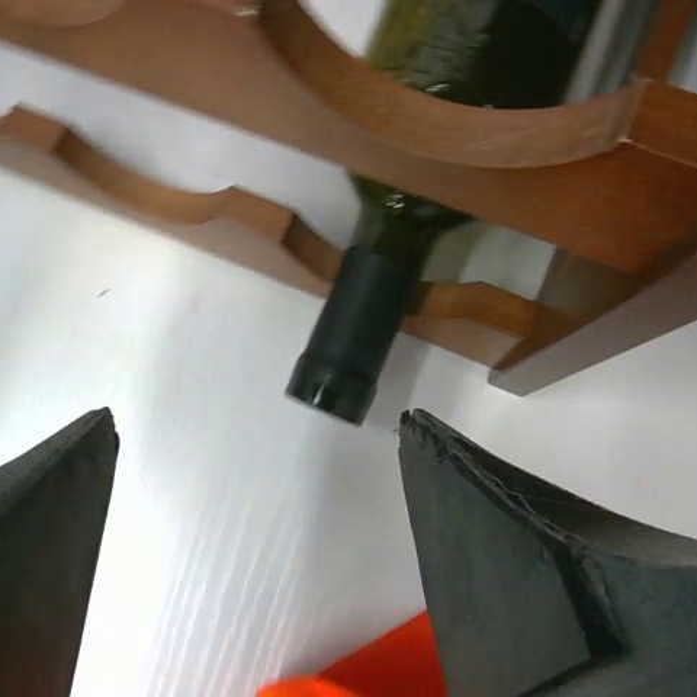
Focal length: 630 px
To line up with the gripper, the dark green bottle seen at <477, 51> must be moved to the left in this image.
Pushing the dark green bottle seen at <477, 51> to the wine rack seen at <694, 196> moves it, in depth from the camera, closer
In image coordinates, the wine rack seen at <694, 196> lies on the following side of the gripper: right.
